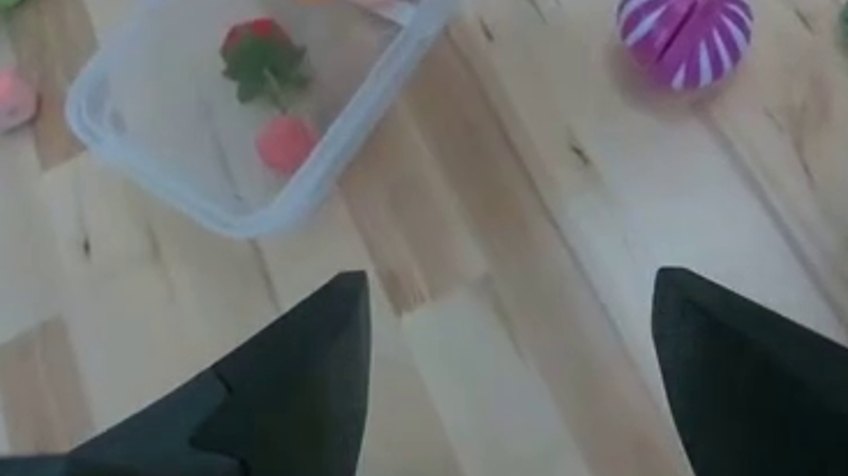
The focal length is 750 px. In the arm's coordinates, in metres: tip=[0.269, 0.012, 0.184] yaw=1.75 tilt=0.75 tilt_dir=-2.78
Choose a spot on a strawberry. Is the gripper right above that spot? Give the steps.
Strawberry: at (287, 139)
Where the gripper would land: (551, 401)
Gap right in the image ≈ -0.111 m
Gap up in the image ≈ 0.110 m
Image right, in the arm's axes = (cos(yaw), sin(yaw)) = (cos(1.75), sin(1.75)) = (-0.178, 0.984)
Image up, in the arm's axes = (-sin(yaw), cos(yaw)) = (-0.984, -0.178)
Move = gap right * image right + gap up * image up = -0.111 * (-0.178, 0.984) + 0.110 * (-0.984, -0.178) = (-0.088, -0.129) m
Goal = tip + move = (0.269, 0.012) + (-0.088, -0.129) = (0.181, -0.117) m
Distance to move = sqrt((-0.088)^2 + (-0.129)^2) = 0.156 m
Lined up (within 0.02 m)? 0.156 >= 0.02, so no
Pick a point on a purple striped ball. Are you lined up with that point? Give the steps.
Purple striped ball: at (682, 5)
Where the gripper would land: (551, 401)
Gap right in the image ≈ 0.059 m
Gap up in the image ≈ 0.146 m
Image right, in the arm's axes = (cos(yaw), sin(yaw)) = (cos(1.75), sin(1.75)) = (-0.178, 0.984)
Image up, in the arm's axes = (-sin(yaw), cos(yaw)) = (-0.984, -0.178)
Move = gap right * image right + gap up * image up = 0.059 * (-0.178, 0.984) + 0.146 * (-0.984, -0.178) = (-0.154, 0.032) m
Goal = tip + move = (0.269, 0.012) + (-0.154, 0.032) = (0.115, 0.044) m
Distance to move = sqrt((-0.154)^2 + 0.032^2) = 0.157 m
Lined up (within 0.02 m)? 0.157 >= 0.02, so no
